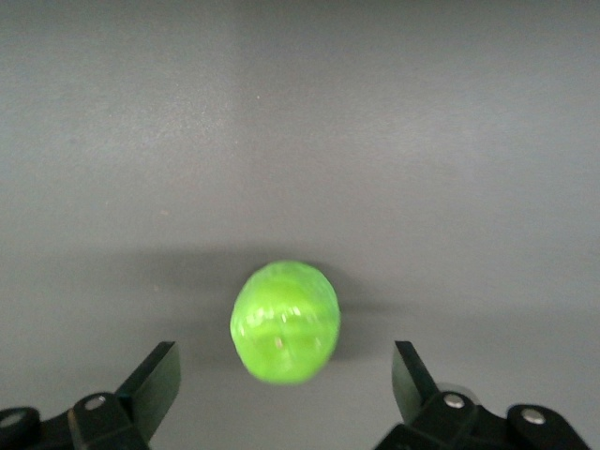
Question: Would you say point (584, 395) sits under 60 centimetres away from the camera?
Answer: Yep.

Question: Need to know if the apple at (286, 322) is further from the camera than point (335, 176).
Answer: Nope.

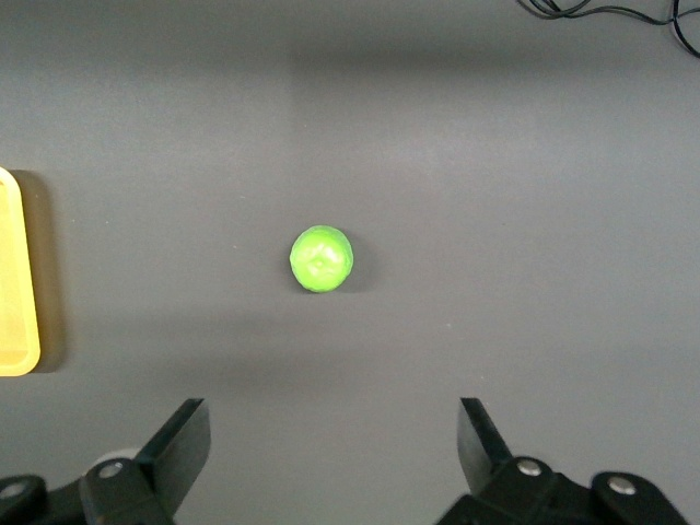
Question: Would you say the apple at (319, 259) sits under 81 centimetres away from the camera?
Answer: Yep.

Question: Need to know if point (104, 467) is further from the camera than point (631, 224).
Answer: Nope.

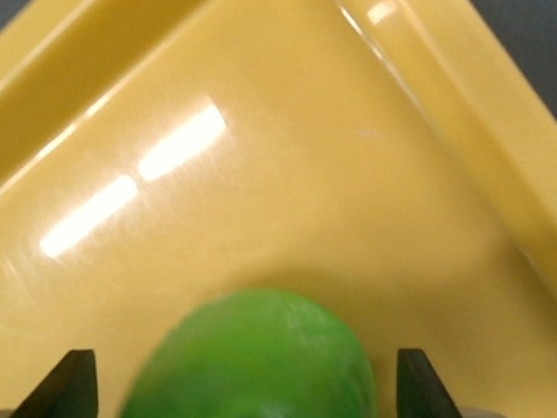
Question: Would you say the apple at (248, 405) sits under 20 centimetres away from the camera?
Answer: Yep.

Question: Need to know if point (528, 163) is further from the camera than point (332, 83).
Answer: Nope.

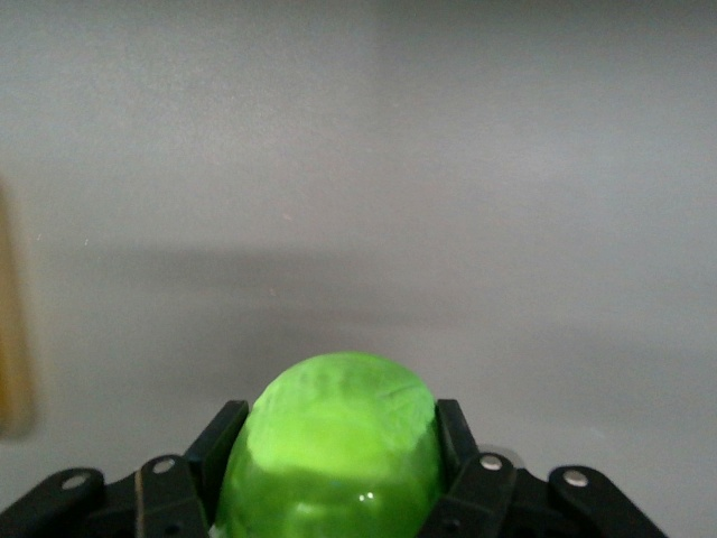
Question: Would you say the apple at (334, 447) sits under 21 centimetres away from the camera?
Answer: Yep.

